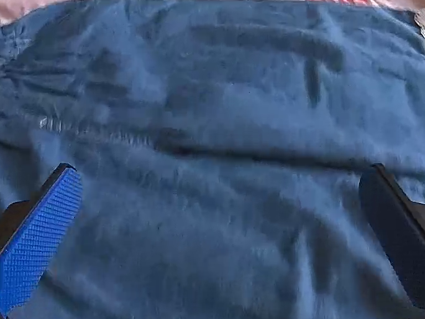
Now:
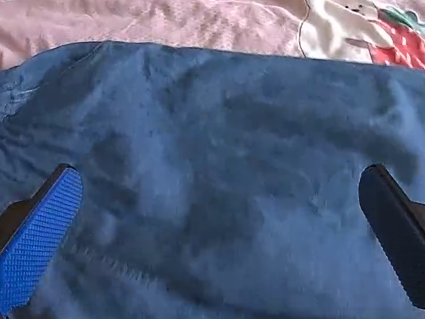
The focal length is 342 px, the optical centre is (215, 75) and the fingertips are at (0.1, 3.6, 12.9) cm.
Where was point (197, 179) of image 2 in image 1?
[172, 77]
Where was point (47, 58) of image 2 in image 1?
[44, 13]
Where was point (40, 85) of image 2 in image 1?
[39, 33]
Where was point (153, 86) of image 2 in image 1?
[133, 24]
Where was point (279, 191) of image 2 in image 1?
[237, 79]
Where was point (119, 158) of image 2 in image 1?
[110, 67]
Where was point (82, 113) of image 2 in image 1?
[78, 42]
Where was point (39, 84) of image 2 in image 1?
[36, 34]
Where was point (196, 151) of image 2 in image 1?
[169, 61]
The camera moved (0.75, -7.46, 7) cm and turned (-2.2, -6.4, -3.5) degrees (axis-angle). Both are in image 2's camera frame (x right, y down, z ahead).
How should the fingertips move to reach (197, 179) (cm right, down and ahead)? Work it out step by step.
Match in image 1: (172, 77)
Lens distortion: small
Without the rotation = (172, 77) rotated by (2.2, 6.4, 3.5) degrees = (211, 62)
Disparity in y = 62 − 179 = -117 px
Pixels from centre = 62 − 75 = -13 px
Depth = (focal length × move down − pixels from centre × move ahead) / disparity = (342 × (-7.46) − (-13) × 7) / (-117) = (-2551.32 − (-91)) / (-117) = -2460.32 / (-117) = 21.0 cm
Right of the camera ≈ -1.2 cm
Down from the camera ≈ 6.6 cm
Offset = (right, down, depth) − fingertips = (-1.2, 6.6, 21.0) − (0.1, 3.6, 12.9) = (-1.3, 3.0, 8.1) cm
Between the fingers? no
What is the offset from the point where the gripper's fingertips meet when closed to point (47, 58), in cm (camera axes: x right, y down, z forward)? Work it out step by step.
Match in image 1: (44, 13)
Lens distortion: too large to triangulate
Depth ≈ 27.3 cm
Right of the camera ≈ -14.7 cm
Down from the camera ≈ -1.5 cm
Offset = (right, down, depth) − fingertips = (-14.7, -1.5, 27.3) − (0.1, 3.6, 12.9) = (-14.8, -5.1, 14.4) cm
Between the fingers? no
